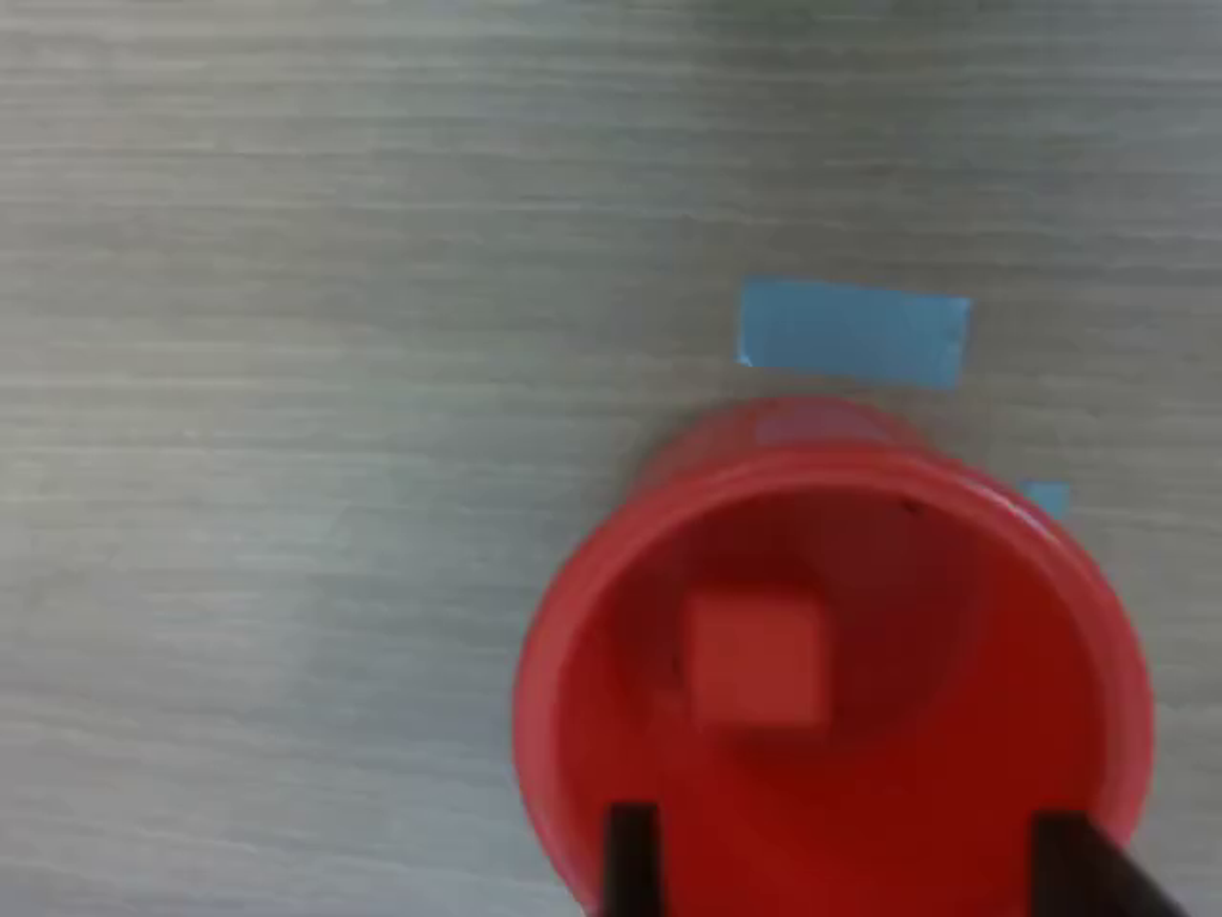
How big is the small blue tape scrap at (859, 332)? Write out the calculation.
Physical size ~ 4.4 cm
Edge pixels: (742, 320), (964, 344)
Apparent size = sqrt((964 - 742)**2 + (344 - 320)**2) = 223 px
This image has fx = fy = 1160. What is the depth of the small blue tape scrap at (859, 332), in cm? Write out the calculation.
Depth = focal length * physical size / apparent size = 1160 * 4.4 / 223 = 22.9 cm
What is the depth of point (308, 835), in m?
0.28
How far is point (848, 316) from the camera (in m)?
0.23
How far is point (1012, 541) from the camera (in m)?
0.17
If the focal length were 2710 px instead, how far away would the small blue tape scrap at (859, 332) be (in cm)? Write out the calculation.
Depth = focal length * physical size / apparent size = 2710 * 4.4 / 223 = 53.5 cm
